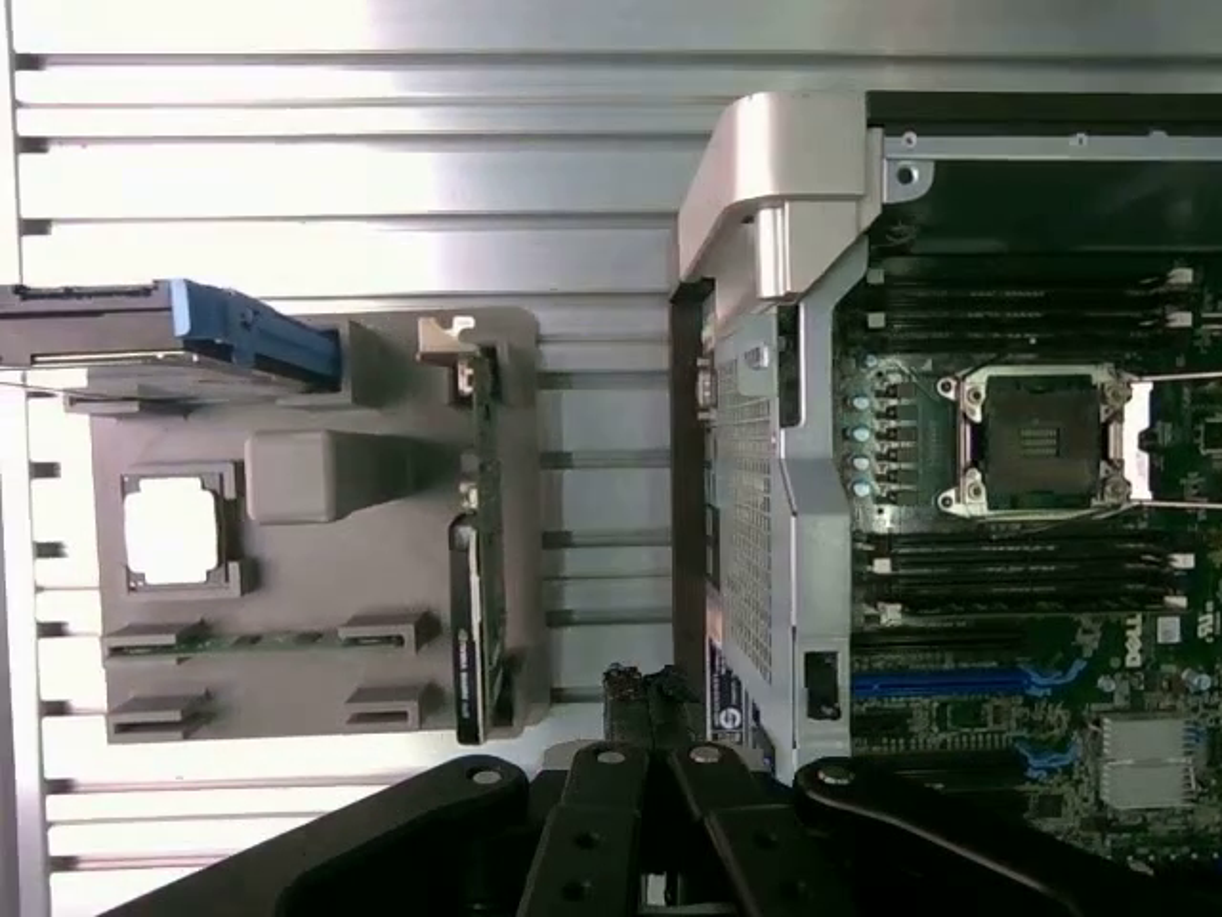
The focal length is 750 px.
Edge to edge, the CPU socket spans 0.083 meters.
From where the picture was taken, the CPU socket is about 0.365 meters away.
